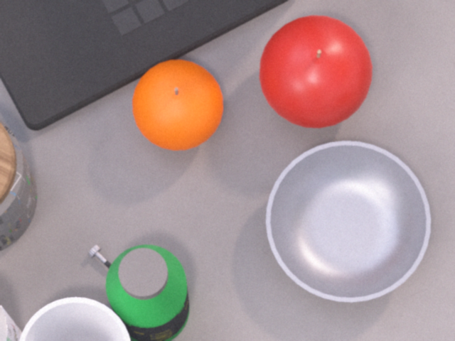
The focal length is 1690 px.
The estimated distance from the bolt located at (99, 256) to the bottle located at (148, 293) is 14.9cm.
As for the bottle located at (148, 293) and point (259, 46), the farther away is point (259, 46).
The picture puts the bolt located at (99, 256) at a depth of 117.0cm.
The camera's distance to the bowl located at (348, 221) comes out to 117.9cm.
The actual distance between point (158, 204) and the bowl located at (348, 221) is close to 13.4cm.
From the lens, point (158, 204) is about 118.6cm away.
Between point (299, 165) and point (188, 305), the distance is 12.7cm.
